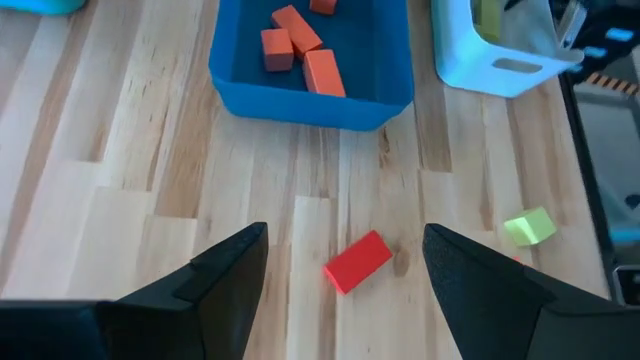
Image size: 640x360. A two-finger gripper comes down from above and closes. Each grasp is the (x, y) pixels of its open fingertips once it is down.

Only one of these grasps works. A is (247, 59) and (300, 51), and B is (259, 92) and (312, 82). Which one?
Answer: A

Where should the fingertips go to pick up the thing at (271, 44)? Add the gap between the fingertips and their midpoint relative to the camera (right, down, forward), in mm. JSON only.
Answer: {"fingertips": [[251, 58], [298, 56]], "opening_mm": 51, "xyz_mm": [-51, -138, 354]}

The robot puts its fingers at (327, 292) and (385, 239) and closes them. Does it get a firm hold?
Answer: Yes

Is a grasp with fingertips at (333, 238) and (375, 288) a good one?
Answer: Yes

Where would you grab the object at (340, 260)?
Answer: [[339, 238], [372, 285]]

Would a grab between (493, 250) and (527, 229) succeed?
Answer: No

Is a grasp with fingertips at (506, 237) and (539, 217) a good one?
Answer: Yes

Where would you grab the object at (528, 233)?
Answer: [[519, 253], [522, 203]]

